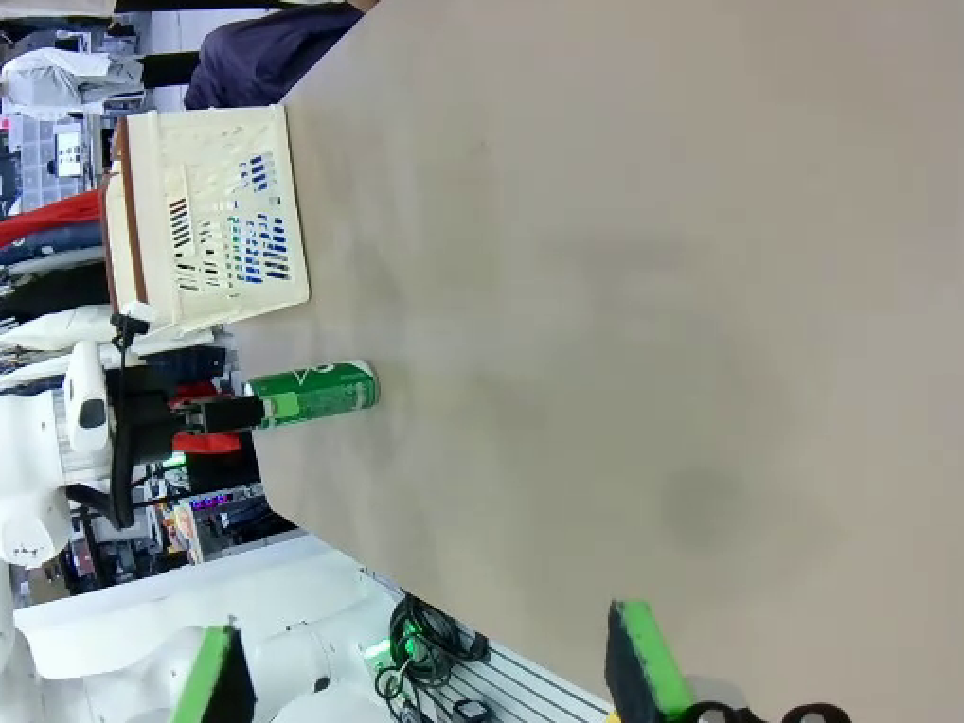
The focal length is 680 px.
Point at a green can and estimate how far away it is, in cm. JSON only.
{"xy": [311, 394], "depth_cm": 64.1}
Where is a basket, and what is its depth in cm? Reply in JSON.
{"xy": [201, 235], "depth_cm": 72.8}
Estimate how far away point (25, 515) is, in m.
0.50
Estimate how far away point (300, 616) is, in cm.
214.7
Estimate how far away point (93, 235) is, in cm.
182.9
